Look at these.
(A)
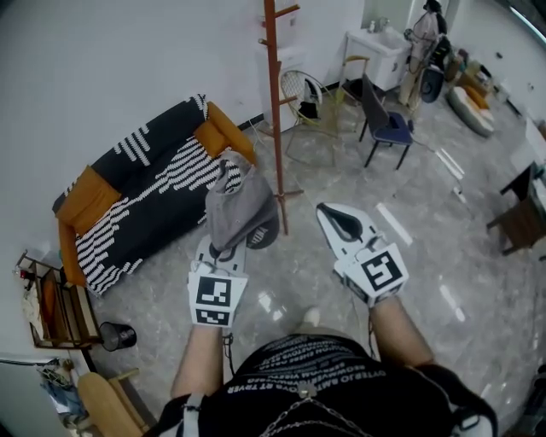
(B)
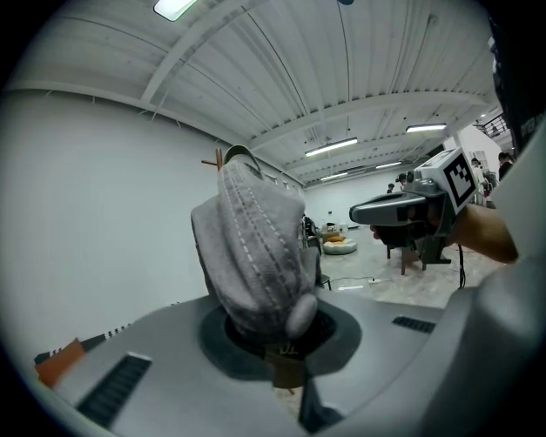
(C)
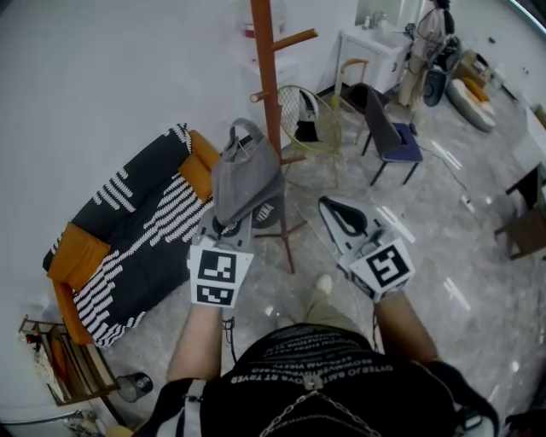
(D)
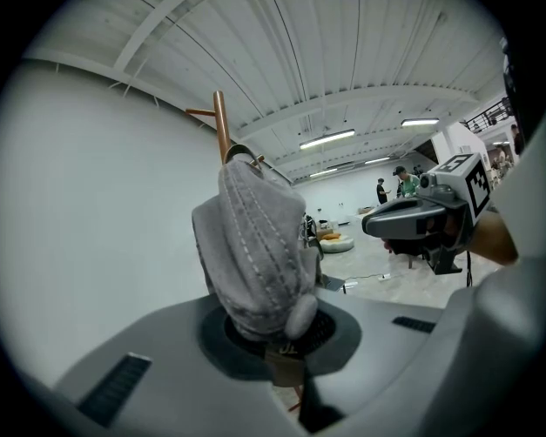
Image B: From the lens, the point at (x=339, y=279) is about 6.3 ft away.
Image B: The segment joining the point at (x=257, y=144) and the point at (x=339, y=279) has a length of 8.6 ft.
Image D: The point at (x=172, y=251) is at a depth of 2.7 ft.
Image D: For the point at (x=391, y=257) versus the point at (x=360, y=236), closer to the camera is the point at (x=391, y=257).
